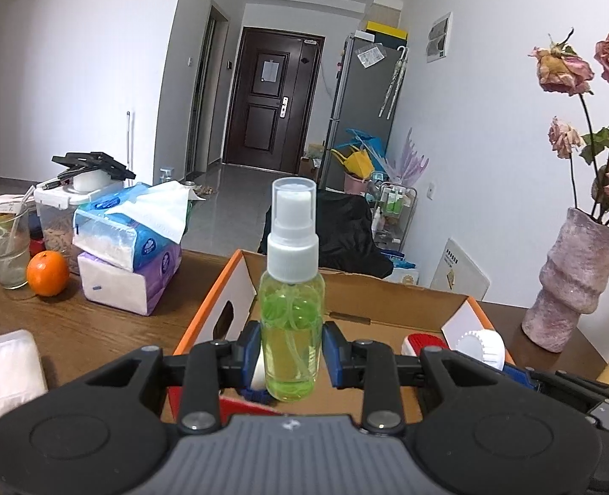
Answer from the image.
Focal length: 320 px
Operator: Tell me which of pixel (x=280, y=43) and the green spray bottle at (x=293, y=307) is more distant from the lens.
Robot: Pixel (x=280, y=43) is farther.
Operator: closer to camera: pixel (x=234, y=163) or pixel (x=374, y=69)?
Robot: I'd say pixel (x=374, y=69).
Operator: With pixel (x=473, y=175) as zero, what's the depth of pixel (x=303, y=40)?
Robot: About 2.54 metres further away.
Operator: Pixel (x=46, y=367) is how far from the camera?
Robot: It's about 0.23 metres away.
